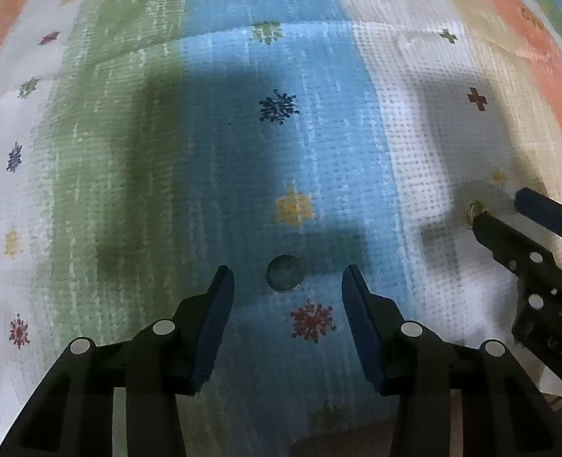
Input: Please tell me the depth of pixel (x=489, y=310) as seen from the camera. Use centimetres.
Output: 14.3 cm.
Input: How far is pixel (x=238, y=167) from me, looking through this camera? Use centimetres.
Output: 14.8 cm.
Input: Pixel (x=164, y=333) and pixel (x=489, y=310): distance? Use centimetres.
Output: 17.6 cm.
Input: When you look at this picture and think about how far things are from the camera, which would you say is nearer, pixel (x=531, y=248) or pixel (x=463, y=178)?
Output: Pixel (x=531, y=248).
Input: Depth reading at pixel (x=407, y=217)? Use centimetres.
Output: 14.9 cm.
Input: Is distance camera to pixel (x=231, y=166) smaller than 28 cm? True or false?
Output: True.
